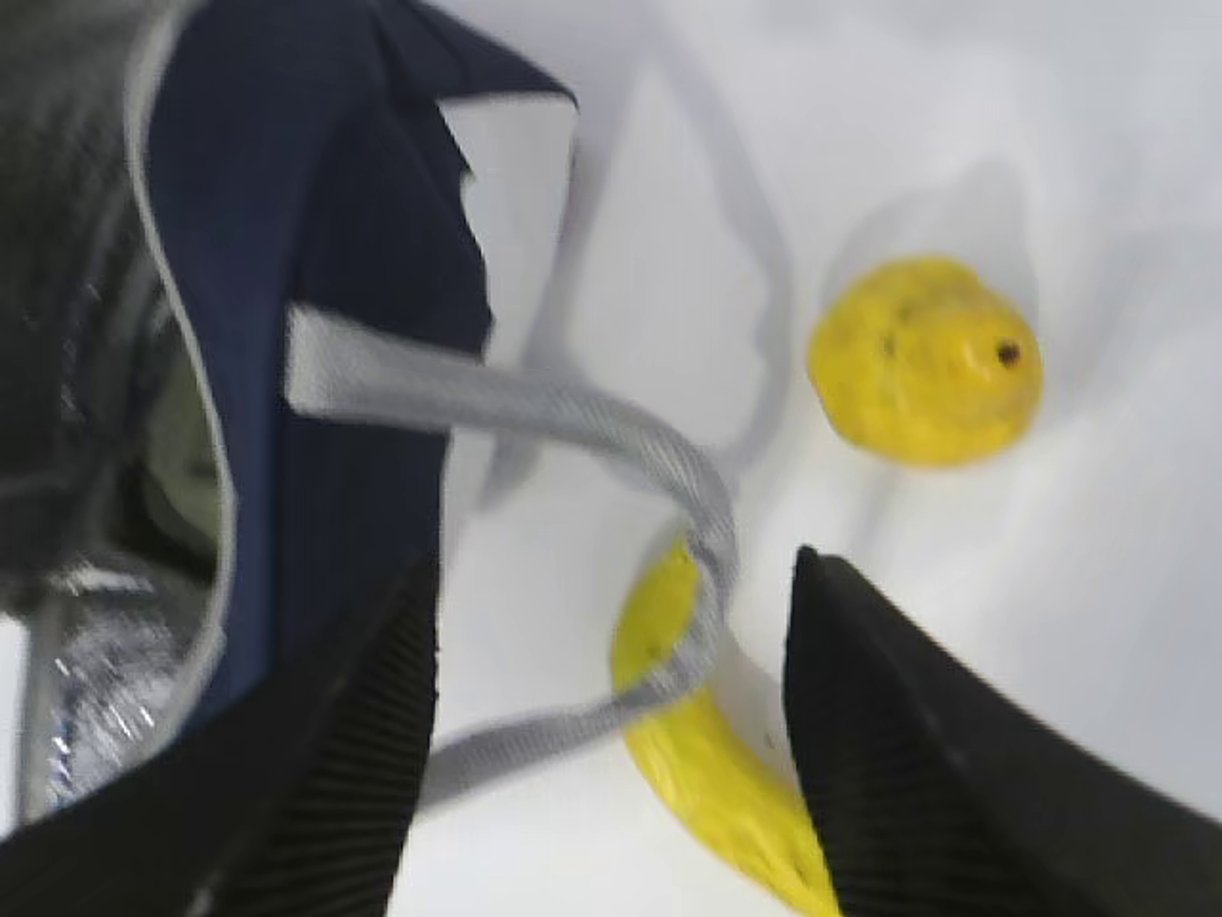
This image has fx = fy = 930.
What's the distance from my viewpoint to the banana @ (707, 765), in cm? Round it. 31 cm
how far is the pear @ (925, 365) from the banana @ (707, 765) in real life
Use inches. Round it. 6 in
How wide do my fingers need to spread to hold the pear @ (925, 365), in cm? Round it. 7 cm
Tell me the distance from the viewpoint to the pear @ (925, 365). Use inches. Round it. 11 in
